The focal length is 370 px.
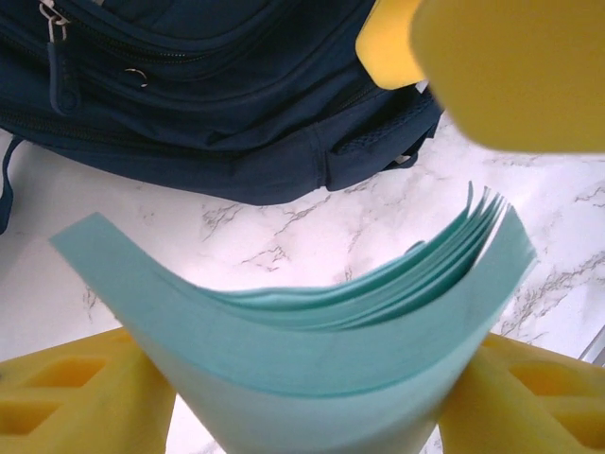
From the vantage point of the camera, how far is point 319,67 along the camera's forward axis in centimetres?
19.8

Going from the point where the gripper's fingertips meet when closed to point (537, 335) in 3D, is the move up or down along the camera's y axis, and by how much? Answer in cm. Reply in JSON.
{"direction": "down", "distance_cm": 5.2}

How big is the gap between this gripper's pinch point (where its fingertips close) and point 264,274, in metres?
0.15

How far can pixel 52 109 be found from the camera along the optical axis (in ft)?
0.57

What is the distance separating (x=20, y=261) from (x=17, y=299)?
0.073ft

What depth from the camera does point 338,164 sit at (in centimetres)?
19.5

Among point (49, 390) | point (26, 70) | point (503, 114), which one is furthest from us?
point (26, 70)

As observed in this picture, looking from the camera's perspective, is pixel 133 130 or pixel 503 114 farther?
pixel 133 130

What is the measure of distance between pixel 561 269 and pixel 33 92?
1.174 ft

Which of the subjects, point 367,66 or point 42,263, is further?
point 42,263

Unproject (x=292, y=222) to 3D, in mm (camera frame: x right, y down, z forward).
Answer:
(-5, -2, 247)

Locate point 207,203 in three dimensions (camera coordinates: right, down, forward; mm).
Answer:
(-60, -15, 239)

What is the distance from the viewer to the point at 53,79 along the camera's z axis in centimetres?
15.7

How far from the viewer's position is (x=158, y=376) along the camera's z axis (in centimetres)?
8.1

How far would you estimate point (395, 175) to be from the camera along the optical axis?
26.4 centimetres

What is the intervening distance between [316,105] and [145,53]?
0.09 metres

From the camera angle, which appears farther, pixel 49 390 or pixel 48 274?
pixel 48 274

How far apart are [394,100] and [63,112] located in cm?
16.5

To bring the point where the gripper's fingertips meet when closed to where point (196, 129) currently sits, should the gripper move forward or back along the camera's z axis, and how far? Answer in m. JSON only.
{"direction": "forward", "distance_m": 0.088}

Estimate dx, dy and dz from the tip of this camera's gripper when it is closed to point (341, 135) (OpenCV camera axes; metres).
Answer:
(0.021, -0.077, 0.098)

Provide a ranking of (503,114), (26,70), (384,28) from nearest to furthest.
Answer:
(503,114) < (384,28) < (26,70)

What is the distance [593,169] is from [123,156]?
1.127ft

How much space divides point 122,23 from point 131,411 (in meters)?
0.15

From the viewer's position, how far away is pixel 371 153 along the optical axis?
197 mm

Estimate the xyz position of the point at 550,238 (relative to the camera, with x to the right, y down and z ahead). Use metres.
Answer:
(0.194, 0.010, 0.282)

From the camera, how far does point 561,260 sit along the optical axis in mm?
282

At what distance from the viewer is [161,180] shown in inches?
7.45
